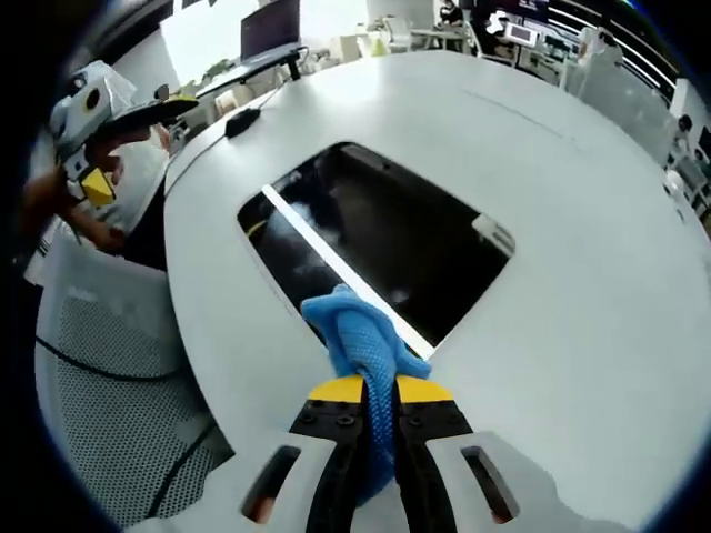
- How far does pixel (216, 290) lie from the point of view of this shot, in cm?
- 18.0 cm
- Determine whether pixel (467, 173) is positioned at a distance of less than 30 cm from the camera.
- yes
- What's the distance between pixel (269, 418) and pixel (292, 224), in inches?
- 6.2 in
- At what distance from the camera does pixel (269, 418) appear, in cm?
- 12.7 cm
